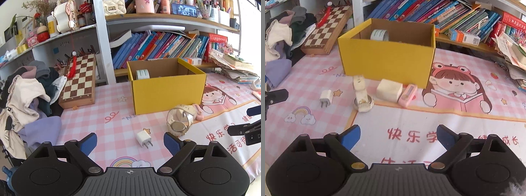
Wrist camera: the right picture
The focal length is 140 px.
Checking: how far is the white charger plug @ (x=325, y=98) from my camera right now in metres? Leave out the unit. 0.280
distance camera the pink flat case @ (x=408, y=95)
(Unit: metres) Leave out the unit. 0.308
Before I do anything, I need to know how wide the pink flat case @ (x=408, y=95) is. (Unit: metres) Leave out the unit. 0.026
